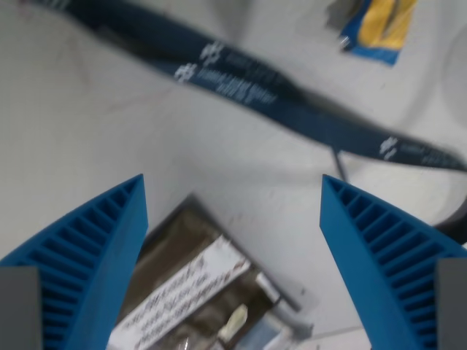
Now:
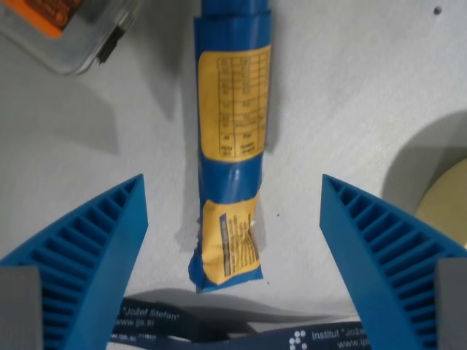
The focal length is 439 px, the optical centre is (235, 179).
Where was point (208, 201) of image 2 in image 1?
out of view
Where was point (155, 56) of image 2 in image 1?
out of view
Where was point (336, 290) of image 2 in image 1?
[432, 115]
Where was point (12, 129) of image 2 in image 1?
out of view
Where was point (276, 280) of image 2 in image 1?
[388, 88]
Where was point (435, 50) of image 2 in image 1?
out of view
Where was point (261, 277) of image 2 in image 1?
[392, 67]
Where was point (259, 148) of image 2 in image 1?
out of view
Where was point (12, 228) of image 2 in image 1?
out of view
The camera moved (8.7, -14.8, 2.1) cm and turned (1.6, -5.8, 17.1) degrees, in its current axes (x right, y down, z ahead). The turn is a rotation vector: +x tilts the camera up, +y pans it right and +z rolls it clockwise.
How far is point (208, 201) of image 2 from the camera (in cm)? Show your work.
Match in image 1: out of view, so can't triangulate
Depth: about 21.7 cm
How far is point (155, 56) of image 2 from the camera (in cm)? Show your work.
Match in image 1: out of view, so can't triangulate
Depth: about 21.7 cm
